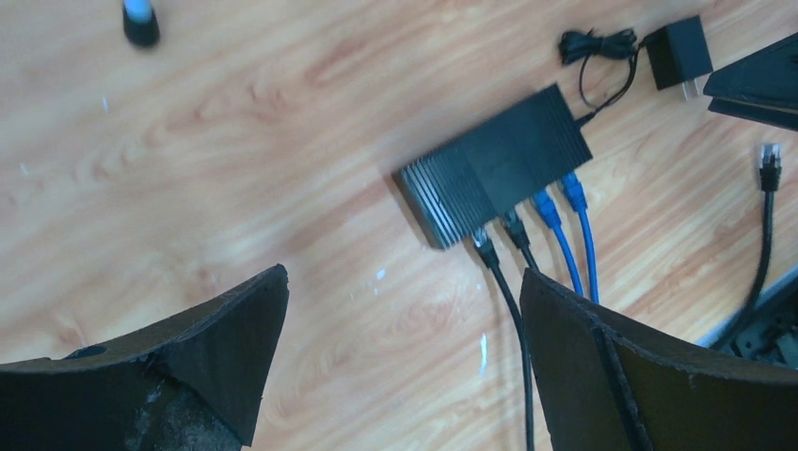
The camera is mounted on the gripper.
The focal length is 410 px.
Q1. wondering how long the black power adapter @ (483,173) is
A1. 13.9 centimetres.

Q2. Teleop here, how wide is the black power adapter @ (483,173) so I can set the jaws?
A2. 6.4 centimetres.

